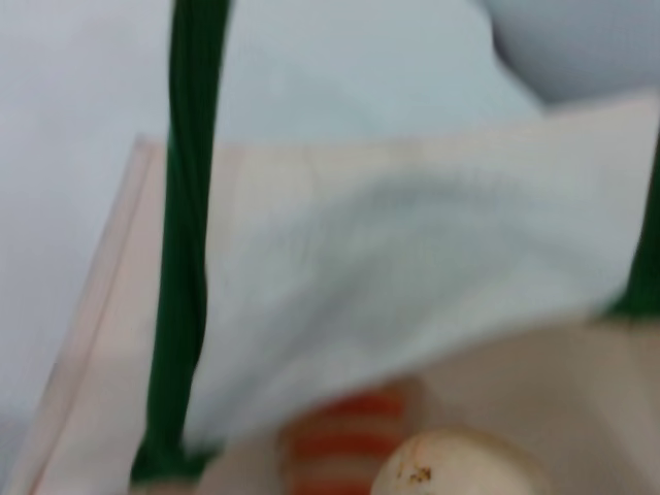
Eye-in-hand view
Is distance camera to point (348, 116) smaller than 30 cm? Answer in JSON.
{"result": false}
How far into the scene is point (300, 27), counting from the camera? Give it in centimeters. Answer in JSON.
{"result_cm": 47.7}
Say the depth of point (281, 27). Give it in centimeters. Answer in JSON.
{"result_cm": 48.0}
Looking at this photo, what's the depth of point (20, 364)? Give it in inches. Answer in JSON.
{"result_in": 13.4}
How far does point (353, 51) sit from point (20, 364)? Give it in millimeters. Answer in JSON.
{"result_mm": 300}
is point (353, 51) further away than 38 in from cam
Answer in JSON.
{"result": false}
